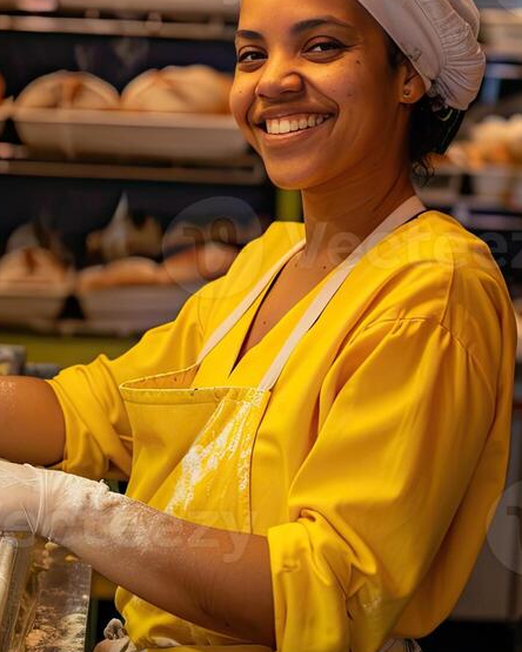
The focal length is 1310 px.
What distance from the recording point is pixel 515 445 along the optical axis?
3.75 meters

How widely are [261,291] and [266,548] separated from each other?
45cm

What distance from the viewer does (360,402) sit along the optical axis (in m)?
1.26

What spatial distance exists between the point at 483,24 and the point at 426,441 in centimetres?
260

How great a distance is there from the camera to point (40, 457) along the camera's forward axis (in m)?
1.64

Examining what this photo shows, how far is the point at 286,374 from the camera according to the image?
1.39m

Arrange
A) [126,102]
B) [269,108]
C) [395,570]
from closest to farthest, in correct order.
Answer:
1. [395,570]
2. [269,108]
3. [126,102]

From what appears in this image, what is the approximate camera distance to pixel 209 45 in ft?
12.5

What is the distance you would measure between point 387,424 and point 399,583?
0.48 ft

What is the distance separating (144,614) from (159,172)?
2.31m

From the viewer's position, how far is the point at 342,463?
1245 millimetres

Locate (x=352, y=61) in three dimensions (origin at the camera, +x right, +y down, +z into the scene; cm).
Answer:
(10, -29, 141)

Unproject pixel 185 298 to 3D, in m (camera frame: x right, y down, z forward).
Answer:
(-0.21, -0.07, 3.64)

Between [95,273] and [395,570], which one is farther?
[95,273]

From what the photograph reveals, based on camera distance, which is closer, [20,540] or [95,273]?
[20,540]

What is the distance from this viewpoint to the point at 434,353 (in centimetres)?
128

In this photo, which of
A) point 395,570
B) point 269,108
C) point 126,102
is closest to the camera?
point 395,570

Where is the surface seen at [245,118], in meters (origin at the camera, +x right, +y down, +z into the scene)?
(-0.02, -0.24, 1.51)

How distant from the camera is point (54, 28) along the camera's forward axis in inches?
136

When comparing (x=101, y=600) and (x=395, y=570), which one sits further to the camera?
(x=101, y=600)

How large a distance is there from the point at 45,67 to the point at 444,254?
2.66 m

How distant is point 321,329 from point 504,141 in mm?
2532

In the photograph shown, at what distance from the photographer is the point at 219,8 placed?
3.47 metres
